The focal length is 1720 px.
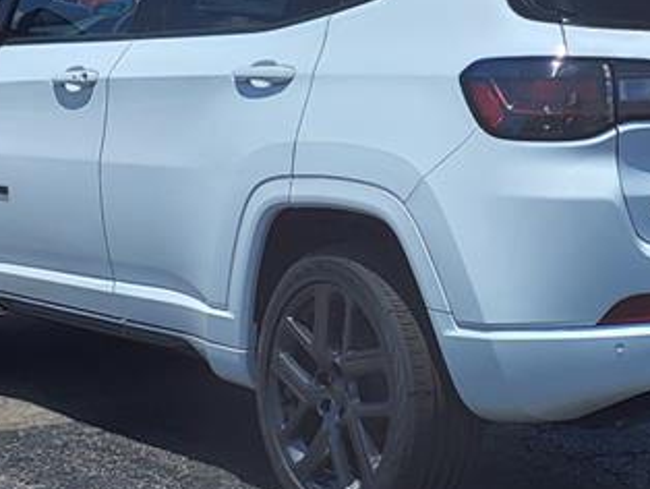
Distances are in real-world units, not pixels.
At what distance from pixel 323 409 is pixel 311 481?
0.22 metres

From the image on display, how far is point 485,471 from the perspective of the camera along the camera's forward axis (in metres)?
5.45

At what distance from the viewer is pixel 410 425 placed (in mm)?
4424

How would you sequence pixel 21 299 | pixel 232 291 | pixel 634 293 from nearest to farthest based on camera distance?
pixel 634 293 → pixel 232 291 → pixel 21 299

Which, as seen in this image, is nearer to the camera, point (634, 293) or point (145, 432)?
point (634, 293)

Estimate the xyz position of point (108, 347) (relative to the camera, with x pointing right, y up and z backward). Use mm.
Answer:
(-900, -425, -7269)

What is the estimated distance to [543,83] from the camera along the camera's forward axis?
4102mm

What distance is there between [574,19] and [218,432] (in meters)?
2.34

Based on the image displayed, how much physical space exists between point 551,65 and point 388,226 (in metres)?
0.67

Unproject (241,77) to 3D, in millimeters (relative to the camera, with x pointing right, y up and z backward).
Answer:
(-238, 474, -4892)

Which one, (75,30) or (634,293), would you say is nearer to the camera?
(634,293)

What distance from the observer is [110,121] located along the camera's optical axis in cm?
538

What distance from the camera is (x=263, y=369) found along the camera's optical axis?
4.92 meters

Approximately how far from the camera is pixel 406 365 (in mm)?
4405

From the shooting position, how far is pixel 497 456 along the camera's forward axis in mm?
5626

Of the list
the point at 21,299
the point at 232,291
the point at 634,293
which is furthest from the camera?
the point at 21,299

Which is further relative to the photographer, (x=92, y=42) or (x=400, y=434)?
(x=92, y=42)

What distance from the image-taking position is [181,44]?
5164 mm

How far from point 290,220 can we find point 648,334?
1.17 meters

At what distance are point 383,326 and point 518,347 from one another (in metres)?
0.45

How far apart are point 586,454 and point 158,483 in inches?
55.2

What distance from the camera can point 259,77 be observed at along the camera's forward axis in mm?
4830

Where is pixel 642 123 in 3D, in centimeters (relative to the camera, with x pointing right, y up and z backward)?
(77, 29, -410)
